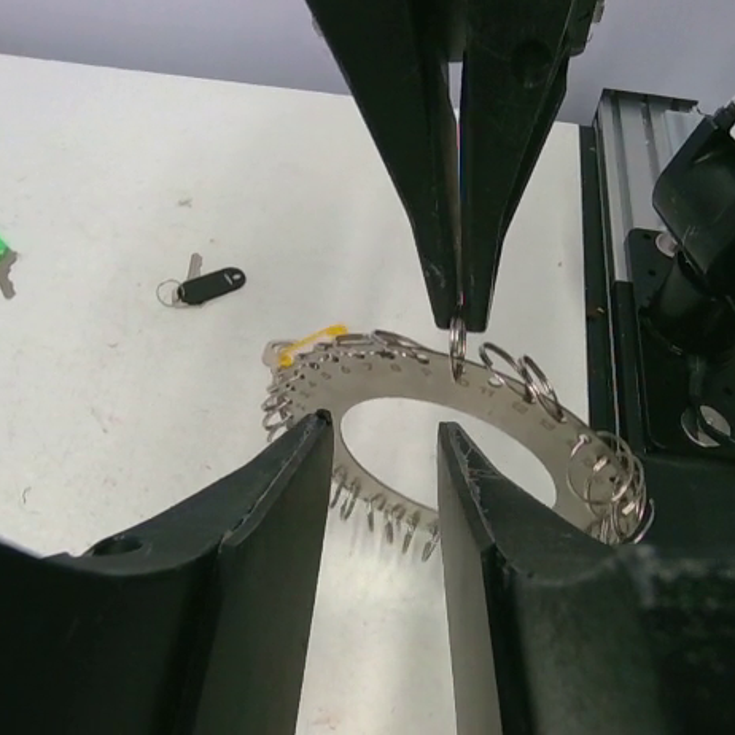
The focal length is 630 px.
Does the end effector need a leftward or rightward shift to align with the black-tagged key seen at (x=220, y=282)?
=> left
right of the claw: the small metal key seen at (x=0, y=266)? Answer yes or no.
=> no
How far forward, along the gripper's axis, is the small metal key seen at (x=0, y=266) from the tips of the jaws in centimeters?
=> 25.0 cm
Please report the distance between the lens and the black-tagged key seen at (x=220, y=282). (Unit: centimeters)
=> 44.3 cm
